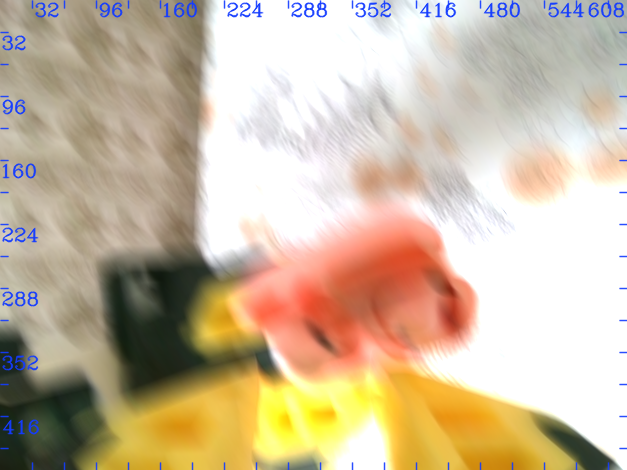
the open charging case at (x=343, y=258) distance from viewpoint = 8.7 centimeters
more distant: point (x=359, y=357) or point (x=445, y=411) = point (x=359, y=357)
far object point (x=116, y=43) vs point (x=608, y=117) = point (x=116, y=43)
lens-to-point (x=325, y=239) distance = 9.4 centimeters
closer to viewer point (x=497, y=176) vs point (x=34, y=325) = point (x=497, y=176)
